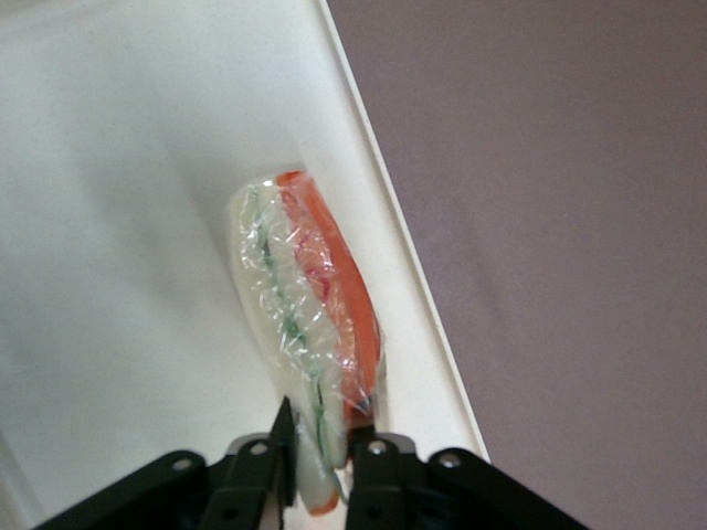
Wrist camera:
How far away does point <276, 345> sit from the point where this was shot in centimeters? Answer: 14.2
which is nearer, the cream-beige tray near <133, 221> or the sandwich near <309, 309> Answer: sandwich
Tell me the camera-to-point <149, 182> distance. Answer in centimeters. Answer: 21.7
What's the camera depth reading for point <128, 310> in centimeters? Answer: 22.6
